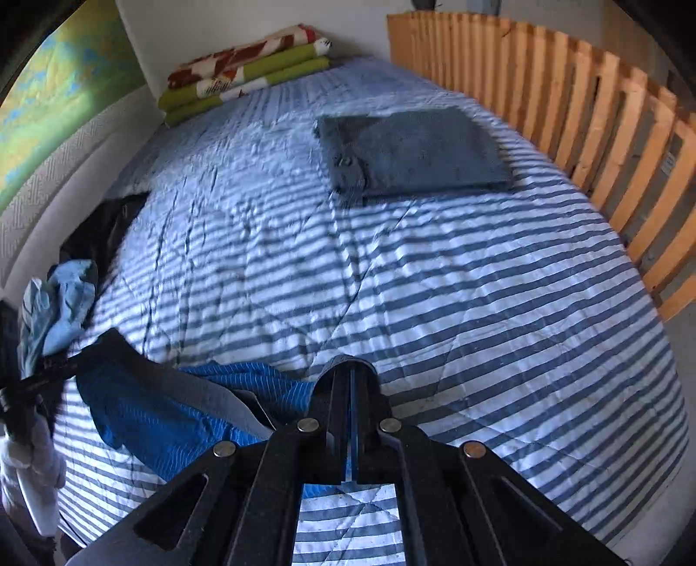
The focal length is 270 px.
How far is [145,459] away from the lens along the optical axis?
0.18m

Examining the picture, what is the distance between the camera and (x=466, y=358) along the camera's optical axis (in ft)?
0.70

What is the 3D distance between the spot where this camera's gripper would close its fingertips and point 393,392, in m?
0.10

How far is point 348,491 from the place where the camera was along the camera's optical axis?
0.17 metres

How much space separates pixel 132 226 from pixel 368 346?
0.60m

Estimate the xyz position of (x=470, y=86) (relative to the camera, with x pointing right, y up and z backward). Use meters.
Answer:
(0.328, 0.579, -0.493)

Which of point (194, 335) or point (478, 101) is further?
point (478, 101)

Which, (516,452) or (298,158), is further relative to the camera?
(298,158)

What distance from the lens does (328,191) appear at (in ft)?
1.14

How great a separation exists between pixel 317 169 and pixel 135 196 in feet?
1.61

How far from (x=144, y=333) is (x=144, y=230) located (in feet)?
0.89

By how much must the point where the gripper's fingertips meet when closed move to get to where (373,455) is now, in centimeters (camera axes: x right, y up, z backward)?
(0.6, -0.7, 6.2)

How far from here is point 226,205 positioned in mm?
381

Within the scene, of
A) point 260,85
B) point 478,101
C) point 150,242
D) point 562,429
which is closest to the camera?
point 562,429

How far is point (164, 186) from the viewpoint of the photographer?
508 mm

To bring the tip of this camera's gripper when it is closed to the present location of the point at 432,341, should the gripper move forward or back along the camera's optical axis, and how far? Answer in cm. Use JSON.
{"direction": "forward", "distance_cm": 9.7}

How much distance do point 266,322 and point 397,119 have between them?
14.54 inches

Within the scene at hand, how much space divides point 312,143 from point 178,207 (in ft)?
0.94

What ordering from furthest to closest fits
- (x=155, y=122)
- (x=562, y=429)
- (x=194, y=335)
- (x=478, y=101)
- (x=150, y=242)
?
(x=155, y=122)
(x=478, y=101)
(x=150, y=242)
(x=194, y=335)
(x=562, y=429)

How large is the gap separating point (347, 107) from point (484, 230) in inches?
18.99

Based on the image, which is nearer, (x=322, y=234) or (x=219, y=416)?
(x=219, y=416)

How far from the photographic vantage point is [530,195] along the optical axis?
293 mm

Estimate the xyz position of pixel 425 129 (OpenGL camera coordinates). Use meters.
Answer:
(0.118, 0.266, -0.341)

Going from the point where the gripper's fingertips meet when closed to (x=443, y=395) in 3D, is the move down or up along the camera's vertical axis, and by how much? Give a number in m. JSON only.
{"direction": "down", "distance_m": 0.041}

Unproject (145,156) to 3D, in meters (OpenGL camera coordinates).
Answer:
(-0.908, 0.644, -0.807)

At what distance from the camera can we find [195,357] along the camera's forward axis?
0.26 meters

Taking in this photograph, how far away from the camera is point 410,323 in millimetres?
238
